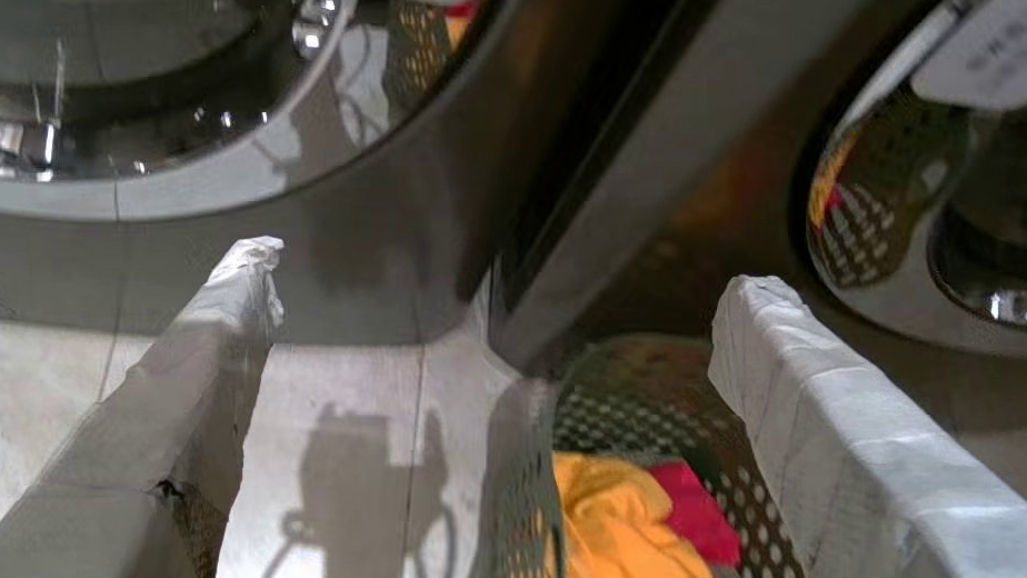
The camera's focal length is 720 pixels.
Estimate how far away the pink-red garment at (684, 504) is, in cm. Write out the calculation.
Actual size: about 10.8 cm
Edges: (656, 467), (731, 566)
Size in pixels = sqrt((731 - 656)^2 + (566 - 467)^2) = 124 px
Depth = focal length * actual size / size in pixels = 720 * 10.8 / 124 = 62.7 cm
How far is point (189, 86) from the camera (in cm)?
38.6
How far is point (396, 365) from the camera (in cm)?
80.4
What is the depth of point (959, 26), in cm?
26.8
